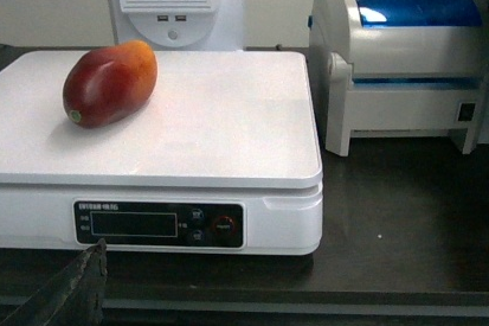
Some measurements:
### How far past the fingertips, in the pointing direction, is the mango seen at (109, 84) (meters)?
About 0.297 m.

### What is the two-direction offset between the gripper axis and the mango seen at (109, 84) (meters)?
Left 0.135 m, down 0.082 m.

